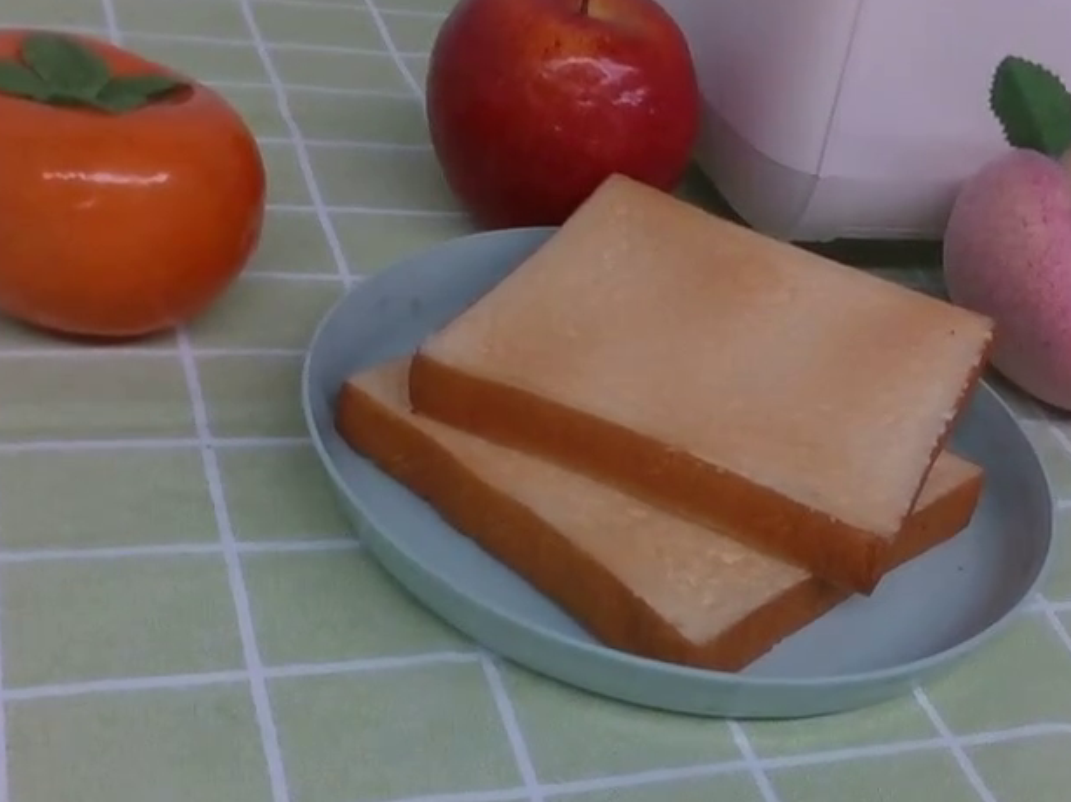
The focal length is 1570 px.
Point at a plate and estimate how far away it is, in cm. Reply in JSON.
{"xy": [1003, 579], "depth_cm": 37.4}
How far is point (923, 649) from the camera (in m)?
0.357
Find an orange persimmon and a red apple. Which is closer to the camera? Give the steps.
Orange persimmon: pixel (81, 175), depth: about 34.9 cm
Red apple: pixel (559, 89), depth: about 42.8 cm
Depths: 34.9 < 42.8
Closer to the camera: orange persimmon
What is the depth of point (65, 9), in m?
0.537
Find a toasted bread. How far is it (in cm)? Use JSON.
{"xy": [709, 358], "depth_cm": 37.0}
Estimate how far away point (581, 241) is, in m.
0.397
